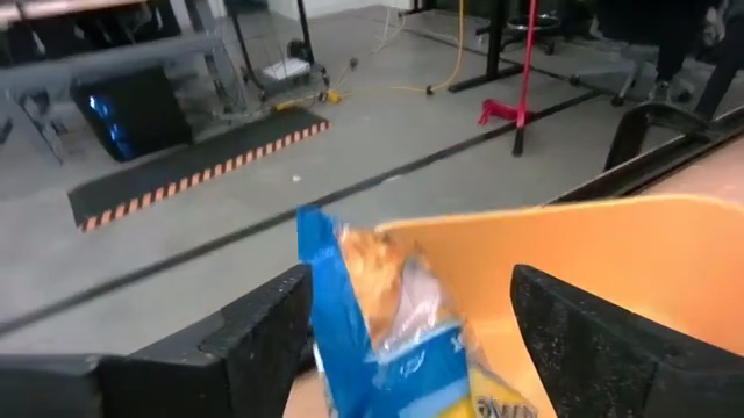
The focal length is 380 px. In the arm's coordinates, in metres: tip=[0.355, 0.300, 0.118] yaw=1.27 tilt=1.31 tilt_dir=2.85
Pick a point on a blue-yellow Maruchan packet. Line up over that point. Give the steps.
Blue-yellow Maruchan packet: pixel (384, 331)
Going straight down, the gripper lands at: (410, 312)
Gap right in the image ≈ -0.008 m
Gap up in the image ≈ -0.007 m
Image right, in the arm's axes = (cos(yaw), sin(yaw)) = (cos(1.27), sin(1.27)) = (0.296, 0.955)
Image up, in the arm's axes = (-sin(yaw), cos(yaw)) = (-0.955, 0.296)
Move = gap right × image right + gap up × image up = -0.008 × (0.296, 0.955) + (-0.007) × (-0.955, 0.296) = (0.004, -0.010) m
Target = tip + move = (0.355, 0.300) + (0.004, -0.010) = (0.359, 0.290) m
Distance to move = √(0.004² + (-0.010)²) = 0.011 m
Lined up already (within 0.02 m)? 0.011 < 0.02, so yes
